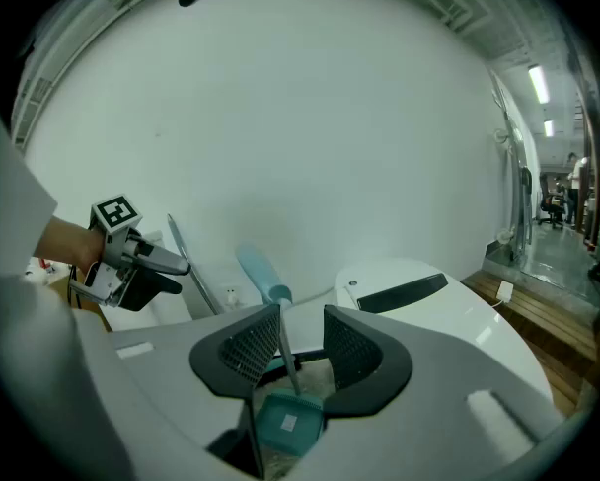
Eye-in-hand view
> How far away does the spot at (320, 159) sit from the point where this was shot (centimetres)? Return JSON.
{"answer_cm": 40.7}
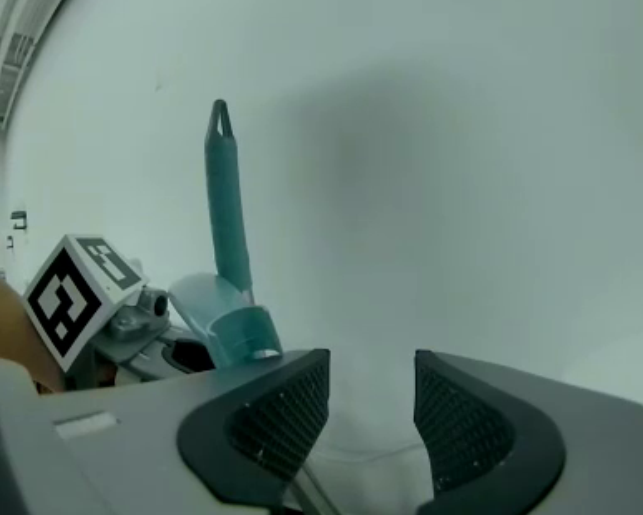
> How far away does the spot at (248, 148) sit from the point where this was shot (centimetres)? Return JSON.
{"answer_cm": 33.2}
